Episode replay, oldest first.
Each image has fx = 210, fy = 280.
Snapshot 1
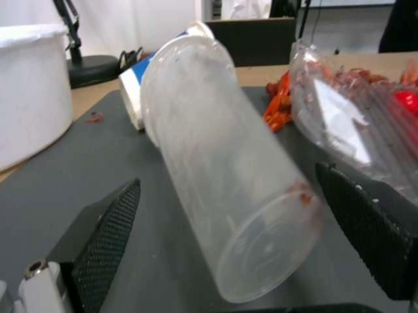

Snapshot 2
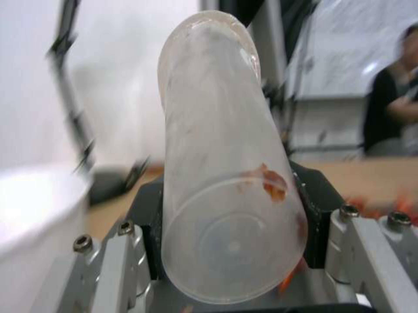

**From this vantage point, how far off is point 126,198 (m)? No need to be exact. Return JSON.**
{"answer_m": 0.49}

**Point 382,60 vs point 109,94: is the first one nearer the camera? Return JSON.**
{"answer": false}

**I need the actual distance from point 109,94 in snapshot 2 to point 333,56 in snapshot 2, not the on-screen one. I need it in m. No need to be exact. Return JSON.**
{"answer_m": 2.38}

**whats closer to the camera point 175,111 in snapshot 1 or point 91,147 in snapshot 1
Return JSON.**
{"answer": "point 175,111 in snapshot 1"}

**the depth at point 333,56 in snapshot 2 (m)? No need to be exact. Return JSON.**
{"answer_m": 2.23}

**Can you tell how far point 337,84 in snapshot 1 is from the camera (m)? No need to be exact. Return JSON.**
{"answer_m": 0.26}

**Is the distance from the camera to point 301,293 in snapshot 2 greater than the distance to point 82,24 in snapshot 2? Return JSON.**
{"answer": false}

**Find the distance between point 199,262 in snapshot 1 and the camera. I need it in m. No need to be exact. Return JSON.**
{"answer_m": 0.13}

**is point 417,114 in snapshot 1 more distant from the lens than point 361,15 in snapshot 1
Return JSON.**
{"answer": false}

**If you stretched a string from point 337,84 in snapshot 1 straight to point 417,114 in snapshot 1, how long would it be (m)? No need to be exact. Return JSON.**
{"answer_m": 0.08}

